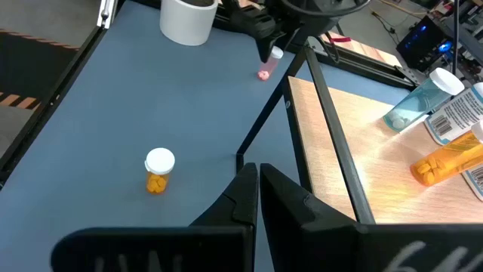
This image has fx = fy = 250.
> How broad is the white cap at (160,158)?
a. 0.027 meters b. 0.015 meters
a
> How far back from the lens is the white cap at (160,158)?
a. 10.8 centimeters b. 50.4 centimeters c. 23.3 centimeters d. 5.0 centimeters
c
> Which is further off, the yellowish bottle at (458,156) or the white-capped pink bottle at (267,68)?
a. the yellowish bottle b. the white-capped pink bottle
b
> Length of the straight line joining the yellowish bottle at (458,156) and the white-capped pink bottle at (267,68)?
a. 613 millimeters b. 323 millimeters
b
